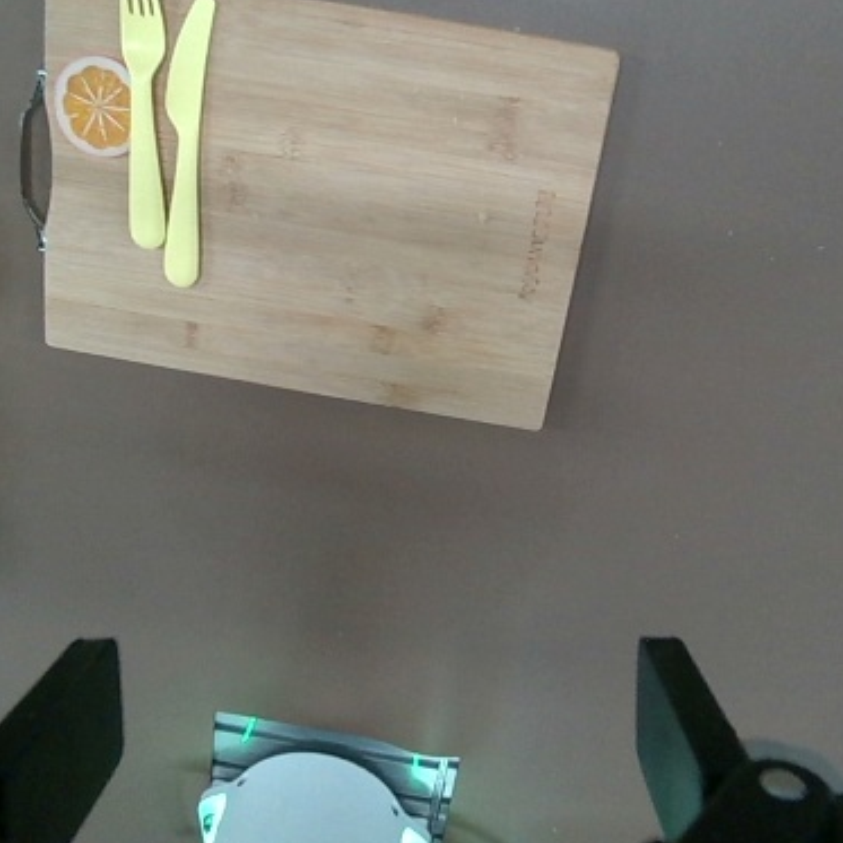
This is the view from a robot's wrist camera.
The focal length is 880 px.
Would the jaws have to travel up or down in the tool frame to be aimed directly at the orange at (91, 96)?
Up.
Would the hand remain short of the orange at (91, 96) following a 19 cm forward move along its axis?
Yes.
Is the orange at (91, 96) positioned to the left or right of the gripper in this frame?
left
